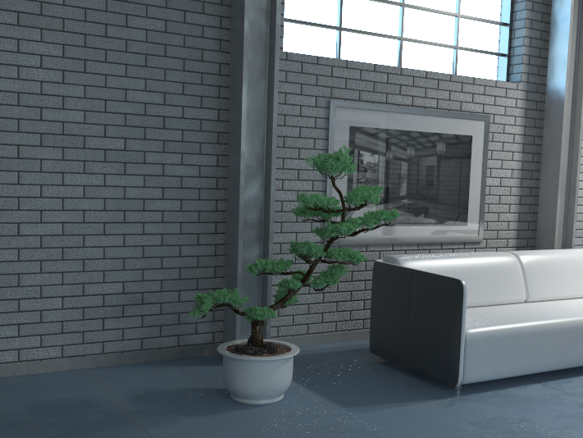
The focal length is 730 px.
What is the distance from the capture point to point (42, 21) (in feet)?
13.6

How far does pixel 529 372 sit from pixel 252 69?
2.49 meters

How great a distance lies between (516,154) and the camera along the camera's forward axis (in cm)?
593

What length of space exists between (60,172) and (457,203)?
2.97 meters

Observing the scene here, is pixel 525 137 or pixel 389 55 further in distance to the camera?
pixel 525 137

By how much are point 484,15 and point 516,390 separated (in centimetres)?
320

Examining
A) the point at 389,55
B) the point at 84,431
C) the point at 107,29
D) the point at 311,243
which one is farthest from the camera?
the point at 389,55

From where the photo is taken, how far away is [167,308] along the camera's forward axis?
4604 mm

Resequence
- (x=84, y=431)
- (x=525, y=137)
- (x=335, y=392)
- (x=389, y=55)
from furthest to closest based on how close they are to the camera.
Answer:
(x=525, y=137), (x=389, y=55), (x=335, y=392), (x=84, y=431)

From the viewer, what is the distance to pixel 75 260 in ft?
14.2

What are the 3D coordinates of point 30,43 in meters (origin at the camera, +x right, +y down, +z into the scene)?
(-1.43, -0.97, 4.12)

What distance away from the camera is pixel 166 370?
438cm

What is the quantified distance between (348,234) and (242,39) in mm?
1464

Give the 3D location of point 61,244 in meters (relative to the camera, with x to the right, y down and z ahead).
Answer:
(-1.32, 0.15, 4.28)

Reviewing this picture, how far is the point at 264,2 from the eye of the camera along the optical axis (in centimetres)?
453

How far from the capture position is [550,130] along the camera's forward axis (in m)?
5.85

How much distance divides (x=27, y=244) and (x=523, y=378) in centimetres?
304

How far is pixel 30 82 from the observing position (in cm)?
413

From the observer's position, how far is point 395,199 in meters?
5.36

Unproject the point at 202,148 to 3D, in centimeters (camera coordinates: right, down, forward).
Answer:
(-56, -44, 464)

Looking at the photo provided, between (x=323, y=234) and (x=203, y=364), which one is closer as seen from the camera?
(x=323, y=234)

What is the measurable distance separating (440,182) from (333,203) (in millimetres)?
2105
